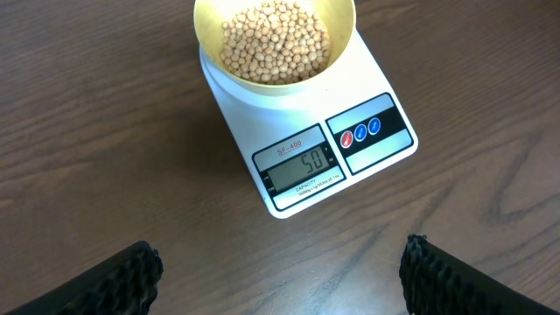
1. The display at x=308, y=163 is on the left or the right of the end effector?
right
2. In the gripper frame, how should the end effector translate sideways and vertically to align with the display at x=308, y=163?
Aligning the claw with the display at x=308, y=163 in the end effector's frame takes 0.9 inches right and 1.6 inches down.
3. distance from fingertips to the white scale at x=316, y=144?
6.5 inches away.
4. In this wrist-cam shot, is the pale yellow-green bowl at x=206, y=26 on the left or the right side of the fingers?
Left, that's it.
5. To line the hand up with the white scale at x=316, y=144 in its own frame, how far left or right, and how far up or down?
To line the gripper up with the white scale at x=316, y=144 in its own frame, it should move 1.2 inches right and 1.1 inches down.
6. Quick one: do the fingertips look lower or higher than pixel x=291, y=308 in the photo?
The fingertips are higher in the photo.
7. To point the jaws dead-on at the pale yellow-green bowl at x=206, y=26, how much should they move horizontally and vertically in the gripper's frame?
Move the gripper 2.3 inches left and 2.6 inches up.
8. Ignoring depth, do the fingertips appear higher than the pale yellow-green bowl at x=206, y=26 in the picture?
No.
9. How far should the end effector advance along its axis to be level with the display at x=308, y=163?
Roughly 6.0 inches ahead of the tips.
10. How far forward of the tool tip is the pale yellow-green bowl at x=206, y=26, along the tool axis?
6.6 inches in the pointing direction.
